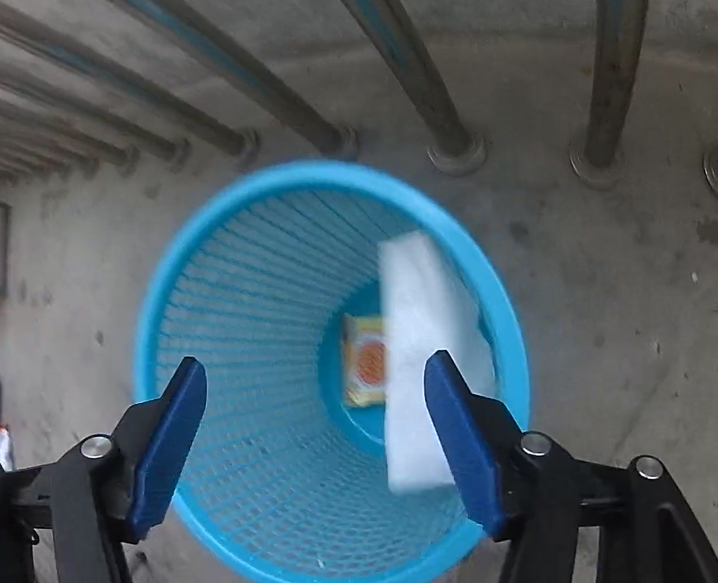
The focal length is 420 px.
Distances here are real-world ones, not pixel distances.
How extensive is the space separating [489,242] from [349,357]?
0.17 metres

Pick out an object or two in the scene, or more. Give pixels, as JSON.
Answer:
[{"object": "white tissue", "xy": [410, 354]}]

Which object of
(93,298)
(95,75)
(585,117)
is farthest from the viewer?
(93,298)

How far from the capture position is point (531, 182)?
376 mm

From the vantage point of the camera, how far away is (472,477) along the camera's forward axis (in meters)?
0.08

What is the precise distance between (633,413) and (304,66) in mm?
559

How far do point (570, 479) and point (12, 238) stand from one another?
4.422 ft

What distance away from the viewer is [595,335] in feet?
1.11

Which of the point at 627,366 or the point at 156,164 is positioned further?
the point at 156,164

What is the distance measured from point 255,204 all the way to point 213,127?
285 mm

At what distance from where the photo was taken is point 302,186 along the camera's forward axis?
220mm

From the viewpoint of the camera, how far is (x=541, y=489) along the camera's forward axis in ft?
0.21

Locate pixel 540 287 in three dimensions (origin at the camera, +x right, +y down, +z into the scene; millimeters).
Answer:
(168, -2, 364)

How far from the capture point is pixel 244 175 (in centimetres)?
52.5

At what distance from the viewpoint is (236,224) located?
246mm

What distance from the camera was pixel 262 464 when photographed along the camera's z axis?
0.969 ft

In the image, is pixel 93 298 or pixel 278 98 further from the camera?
pixel 93 298

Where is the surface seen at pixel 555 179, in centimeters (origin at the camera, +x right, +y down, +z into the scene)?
(19.2, -10.3, 36.6)
